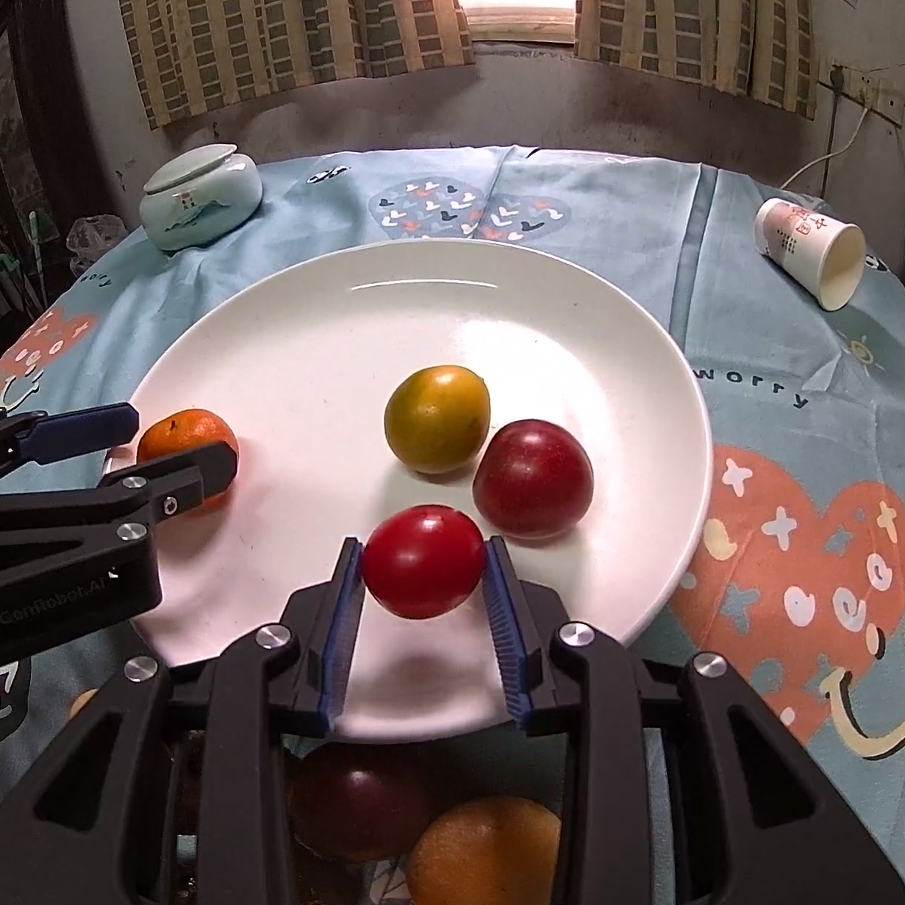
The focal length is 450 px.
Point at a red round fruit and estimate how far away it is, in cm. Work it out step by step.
Position in the image: (425, 558)
Edge pixels: (377, 599), (473, 522)
Size in the image = √((473 - 377)² + (599 - 522)²) = 123 px
Actual size ≈ 3.1 cm
Distance = focal length × actual size / size in the image = 450 × 3.1 / 123 = 11.3 cm
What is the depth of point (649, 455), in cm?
16.0
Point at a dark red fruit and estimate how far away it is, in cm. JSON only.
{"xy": [359, 803], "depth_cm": 8.5}
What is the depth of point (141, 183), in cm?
108.4
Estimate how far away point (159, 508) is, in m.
0.117
